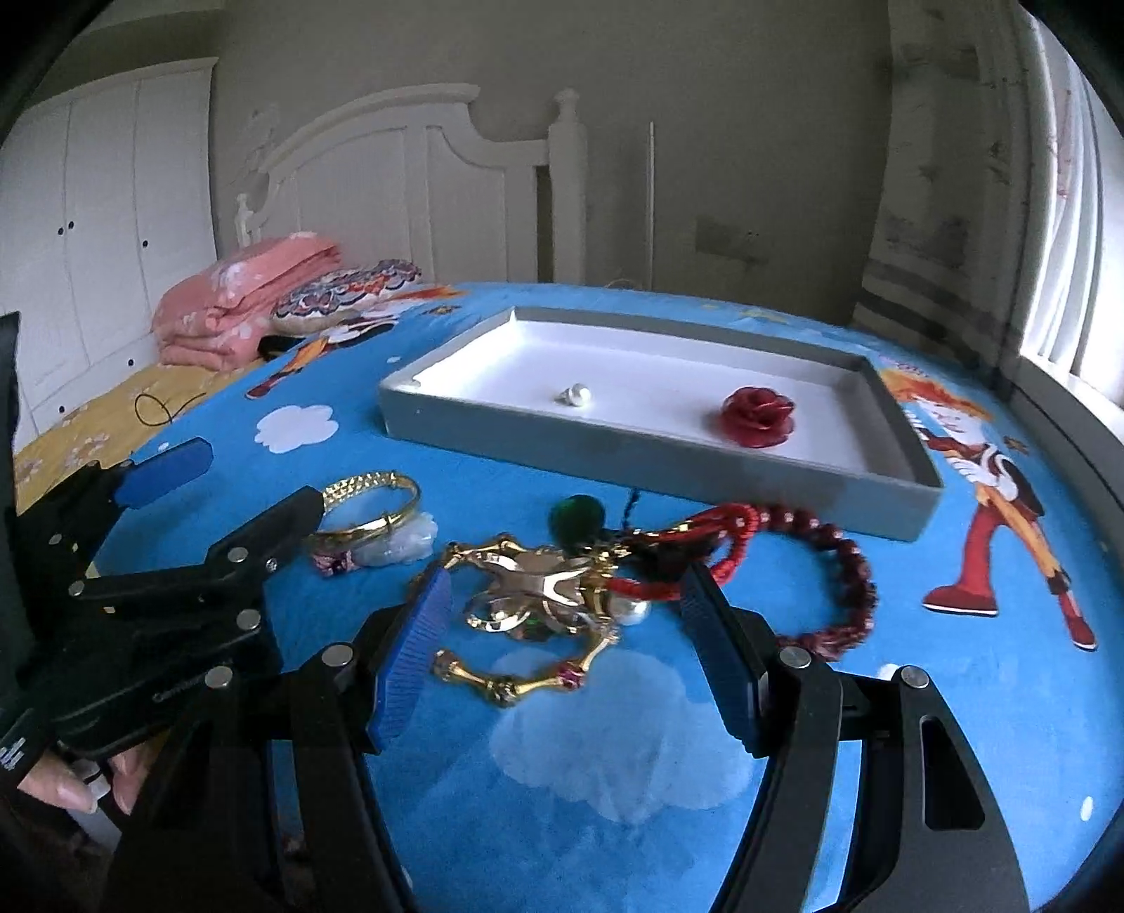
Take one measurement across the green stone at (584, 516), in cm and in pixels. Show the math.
True size ≈ 2.6 cm
Endpoints: (551, 538), (603, 505)
Apparent size = √((603 - 551)² + (538 - 505)²) = 62 px
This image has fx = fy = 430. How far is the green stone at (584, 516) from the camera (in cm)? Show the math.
Distance from the camera = focal length · true size / apparent size = 430 · 2.6 / 62 = 18.0 cm
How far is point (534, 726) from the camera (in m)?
0.109
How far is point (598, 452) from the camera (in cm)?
19.2
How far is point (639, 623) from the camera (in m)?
0.139
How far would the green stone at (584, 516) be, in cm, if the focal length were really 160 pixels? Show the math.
Distance from the camera = focal length · true size / apparent size = 160 · 2.6 / 62 = 6.7 cm
